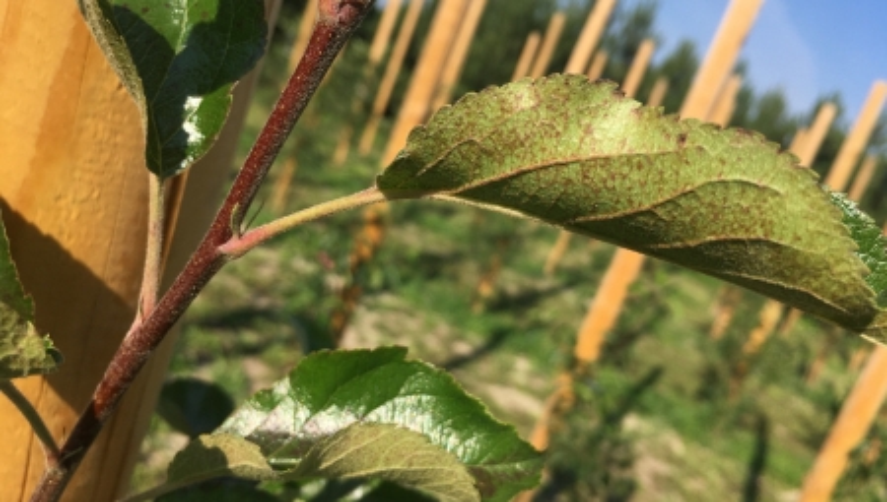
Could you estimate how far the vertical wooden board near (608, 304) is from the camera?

4043 mm

